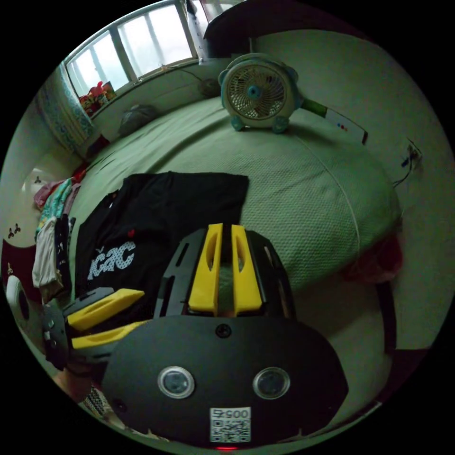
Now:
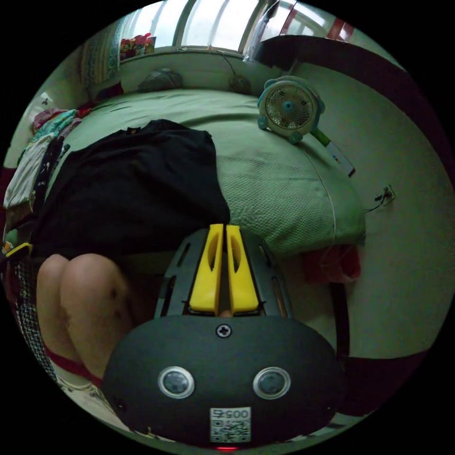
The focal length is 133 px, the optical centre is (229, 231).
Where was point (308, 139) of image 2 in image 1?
[299, 117]
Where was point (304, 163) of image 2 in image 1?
[300, 155]
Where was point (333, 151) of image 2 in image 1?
[335, 119]
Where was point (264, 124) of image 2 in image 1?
[239, 124]
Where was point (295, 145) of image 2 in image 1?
[283, 134]
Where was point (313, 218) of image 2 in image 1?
[323, 240]
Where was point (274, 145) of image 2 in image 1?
[255, 148]
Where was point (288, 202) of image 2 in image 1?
[280, 232]
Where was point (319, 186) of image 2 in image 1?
[327, 182]
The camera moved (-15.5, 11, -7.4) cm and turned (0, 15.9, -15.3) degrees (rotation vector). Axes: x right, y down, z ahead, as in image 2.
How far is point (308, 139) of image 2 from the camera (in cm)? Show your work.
Same point in image 1: (299, 117)
Lens distortion: too large to triangulate
Estimated depth ≈ 67.7 cm
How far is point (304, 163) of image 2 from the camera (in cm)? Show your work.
Same point in image 1: (300, 155)
Lens distortion: too large to triangulate
Estimated depth ≈ 50.2 cm
